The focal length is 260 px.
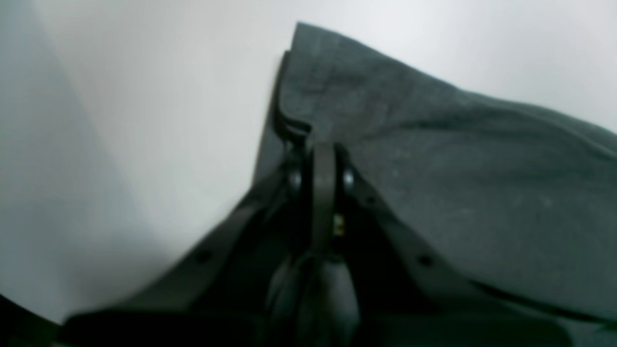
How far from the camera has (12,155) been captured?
4.78 inches

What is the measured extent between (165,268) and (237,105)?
0.090 m

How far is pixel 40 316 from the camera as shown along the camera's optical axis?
0.451ft

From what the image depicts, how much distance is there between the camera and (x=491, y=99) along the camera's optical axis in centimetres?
11.6

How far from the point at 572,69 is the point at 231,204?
165 millimetres

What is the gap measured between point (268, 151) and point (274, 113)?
1.7 cm

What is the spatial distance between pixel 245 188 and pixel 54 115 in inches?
3.67

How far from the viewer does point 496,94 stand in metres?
0.116

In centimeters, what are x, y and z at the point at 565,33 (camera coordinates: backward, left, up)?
(-11.0, -10.8, 6.1)

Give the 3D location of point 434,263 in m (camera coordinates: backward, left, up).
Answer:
(-0.062, -0.029, -0.021)

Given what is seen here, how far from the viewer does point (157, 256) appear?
13.1cm

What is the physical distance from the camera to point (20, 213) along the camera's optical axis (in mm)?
126

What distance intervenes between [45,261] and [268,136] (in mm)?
132

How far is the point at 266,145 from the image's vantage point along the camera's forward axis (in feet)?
0.393

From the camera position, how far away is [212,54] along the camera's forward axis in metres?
0.114

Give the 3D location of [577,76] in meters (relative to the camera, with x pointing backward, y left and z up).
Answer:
(-0.114, -0.117, 0.044)

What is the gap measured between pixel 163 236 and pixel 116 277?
0.035 metres

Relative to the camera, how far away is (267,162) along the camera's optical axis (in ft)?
0.398
